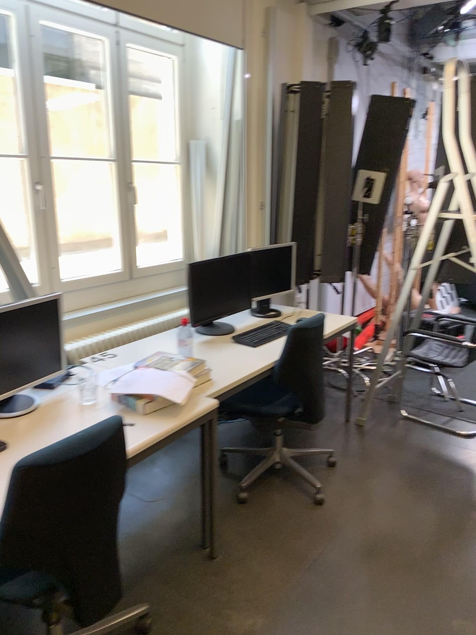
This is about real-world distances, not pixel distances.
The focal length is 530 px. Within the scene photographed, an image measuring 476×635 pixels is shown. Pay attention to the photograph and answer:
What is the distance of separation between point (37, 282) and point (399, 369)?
2.48 m

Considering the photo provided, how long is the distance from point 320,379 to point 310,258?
1.22 m

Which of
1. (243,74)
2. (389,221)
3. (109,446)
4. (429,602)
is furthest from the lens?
(389,221)

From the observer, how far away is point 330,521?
254cm

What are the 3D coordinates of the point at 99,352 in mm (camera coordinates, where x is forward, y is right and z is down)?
(2979, -779, 236)

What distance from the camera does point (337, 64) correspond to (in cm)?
434

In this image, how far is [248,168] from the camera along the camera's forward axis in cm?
367

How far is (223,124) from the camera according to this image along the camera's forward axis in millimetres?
3654

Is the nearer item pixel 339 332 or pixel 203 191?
pixel 339 332

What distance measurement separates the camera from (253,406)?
2.80m

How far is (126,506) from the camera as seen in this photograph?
2.55 meters

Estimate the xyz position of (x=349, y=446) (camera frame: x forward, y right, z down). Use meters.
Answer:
(3.26, 0.70, 0.84)

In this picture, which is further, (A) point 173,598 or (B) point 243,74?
(B) point 243,74

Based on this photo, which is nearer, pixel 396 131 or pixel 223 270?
pixel 223 270

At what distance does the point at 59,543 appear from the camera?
4.56 feet

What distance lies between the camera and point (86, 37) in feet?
9.94

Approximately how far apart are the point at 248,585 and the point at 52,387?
113cm

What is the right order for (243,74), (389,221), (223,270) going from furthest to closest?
(389,221) > (243,74) > (223,270)

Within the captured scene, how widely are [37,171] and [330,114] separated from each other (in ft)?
6.30

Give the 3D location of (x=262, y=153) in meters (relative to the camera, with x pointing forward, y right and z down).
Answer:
(3.71, 0.18, -1.10)

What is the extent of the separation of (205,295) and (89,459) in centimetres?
167

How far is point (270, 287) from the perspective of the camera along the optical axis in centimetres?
350

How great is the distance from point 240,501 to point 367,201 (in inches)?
96.4
